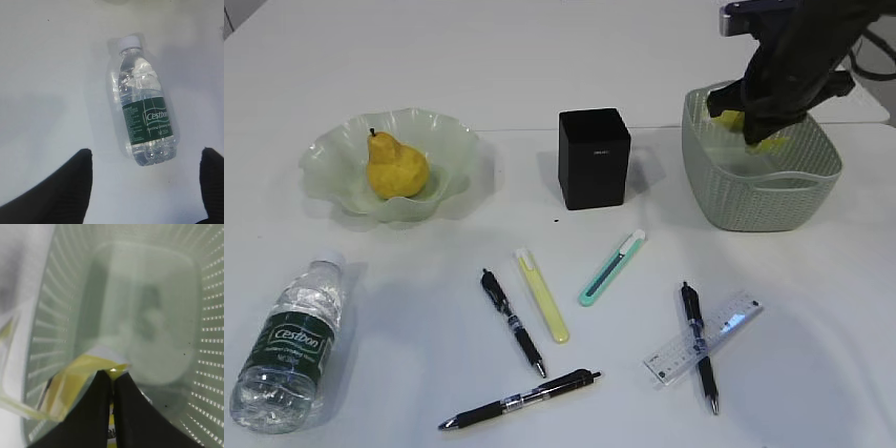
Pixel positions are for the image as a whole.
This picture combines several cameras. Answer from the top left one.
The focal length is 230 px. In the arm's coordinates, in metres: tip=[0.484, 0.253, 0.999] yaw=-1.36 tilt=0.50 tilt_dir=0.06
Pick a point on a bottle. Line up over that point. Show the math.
Bottle: pixel (142, 105)
Where the gripper would land: (132, 146)
Gap right in the picture ≈ 0.011 m
Gap up in the picture ≈ 0.052 m
Picture right, in the arm's axes = (cos(yaw), sin(yaw)) = (cos(-1.36), sin(-1.36)) = (0.209, -0.978)
Picture up, in the arm's axes = (-sin(yaw), cos(yaw)) = (0.978, 0.209)
Move = gap right × picture right + gap up × picture up = 0.011 × (0.209, -0.978) + 0.052 × (0.978, 0.209) = (0.053, 0.000) m
Goal = tip + move = (0.484, 0.253) + (0.053, 0.000) = (0.537, 0.253) m
Distance to move = √(0.053² + 0.000²) = 0.053 m
Lined up before moving (within 0.02 m)? 0.053 ≥ 0.02, so no
